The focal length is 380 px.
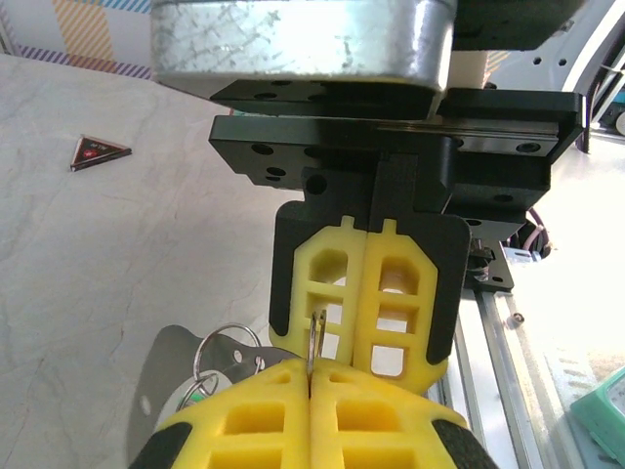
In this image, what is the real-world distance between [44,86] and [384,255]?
0.655 metres

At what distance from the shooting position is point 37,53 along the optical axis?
0.695m

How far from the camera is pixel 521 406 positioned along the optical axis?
0.965ft

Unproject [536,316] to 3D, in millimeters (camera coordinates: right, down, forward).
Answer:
(219, 77, 363)

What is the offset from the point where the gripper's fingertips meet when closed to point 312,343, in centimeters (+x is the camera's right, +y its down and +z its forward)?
(0.0, -0.8, 0.5)

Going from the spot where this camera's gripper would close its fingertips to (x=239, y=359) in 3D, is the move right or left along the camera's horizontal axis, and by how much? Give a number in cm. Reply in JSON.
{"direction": "left", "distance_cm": 5.1}

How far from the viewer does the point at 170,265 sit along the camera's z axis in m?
0.352

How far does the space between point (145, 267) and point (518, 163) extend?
0.317 m

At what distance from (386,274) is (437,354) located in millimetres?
25

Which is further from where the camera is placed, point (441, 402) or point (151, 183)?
point (151, 183)

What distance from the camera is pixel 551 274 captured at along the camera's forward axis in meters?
0.410

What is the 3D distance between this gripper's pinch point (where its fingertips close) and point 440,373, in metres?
0.036

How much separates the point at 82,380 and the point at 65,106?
421 millimetres

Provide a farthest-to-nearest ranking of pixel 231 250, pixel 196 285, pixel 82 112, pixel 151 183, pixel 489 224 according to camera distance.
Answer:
pixel 82 112 > pixel 151 183 > pixel 231 250 > pixel 196 285 > pixel 489 224

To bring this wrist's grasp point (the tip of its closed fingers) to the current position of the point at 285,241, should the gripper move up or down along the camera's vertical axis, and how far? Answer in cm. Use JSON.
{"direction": "up", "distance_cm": 3.3}

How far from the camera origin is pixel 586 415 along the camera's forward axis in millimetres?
281

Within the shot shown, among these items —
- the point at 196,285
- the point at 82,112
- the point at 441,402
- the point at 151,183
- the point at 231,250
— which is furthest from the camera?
the point at 82,112

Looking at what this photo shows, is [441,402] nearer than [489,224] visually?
No

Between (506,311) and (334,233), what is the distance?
32.2 centimetres

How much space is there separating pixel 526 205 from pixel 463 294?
26.6 cm

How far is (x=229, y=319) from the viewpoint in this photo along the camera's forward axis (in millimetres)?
319

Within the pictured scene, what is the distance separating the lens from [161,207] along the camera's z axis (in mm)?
406

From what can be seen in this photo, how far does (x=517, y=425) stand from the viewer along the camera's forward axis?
28.3 cm

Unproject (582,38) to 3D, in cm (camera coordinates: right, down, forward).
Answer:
(21.7, -15.5, 29.9)

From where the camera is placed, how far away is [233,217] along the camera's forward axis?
41.0 centimetres

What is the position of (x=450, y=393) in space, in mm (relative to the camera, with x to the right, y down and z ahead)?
(112, 123, 297)

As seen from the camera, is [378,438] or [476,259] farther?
[476,259]
